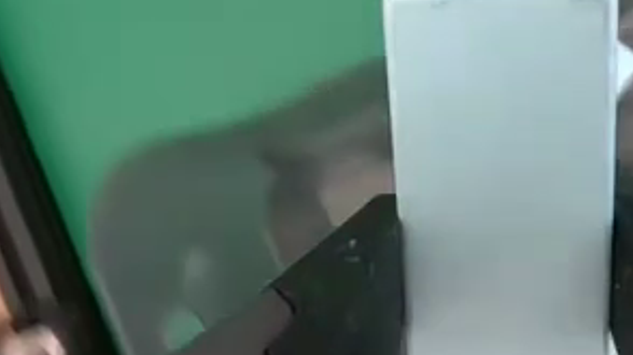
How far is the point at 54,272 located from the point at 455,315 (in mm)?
207

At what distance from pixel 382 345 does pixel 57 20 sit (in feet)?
0.782

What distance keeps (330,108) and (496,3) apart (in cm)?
16.5

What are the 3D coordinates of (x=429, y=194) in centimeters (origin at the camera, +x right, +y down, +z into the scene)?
(1.5, 0.2, 9.1)

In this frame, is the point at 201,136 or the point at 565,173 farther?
the point at 201,136

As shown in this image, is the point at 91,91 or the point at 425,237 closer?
the point at 425,237

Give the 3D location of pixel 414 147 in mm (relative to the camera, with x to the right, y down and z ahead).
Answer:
(13, -4, 90)

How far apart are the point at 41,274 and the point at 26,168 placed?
4.0cm

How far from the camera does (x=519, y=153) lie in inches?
3.41

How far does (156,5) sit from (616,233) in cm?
21.6

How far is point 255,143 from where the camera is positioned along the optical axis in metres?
0.257

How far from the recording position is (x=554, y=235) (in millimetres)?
90

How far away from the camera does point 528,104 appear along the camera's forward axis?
0.276 feet

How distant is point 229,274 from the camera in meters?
0.263

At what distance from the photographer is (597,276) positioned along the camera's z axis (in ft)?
0.297

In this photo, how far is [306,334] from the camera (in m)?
0.065

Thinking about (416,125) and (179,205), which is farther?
(179,205)

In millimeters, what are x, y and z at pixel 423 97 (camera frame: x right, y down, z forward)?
(14, -10, 88)

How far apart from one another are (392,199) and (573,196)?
0.083 feet

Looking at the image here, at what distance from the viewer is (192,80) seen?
26.4 centimetres

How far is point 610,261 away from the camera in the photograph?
91 millimetres
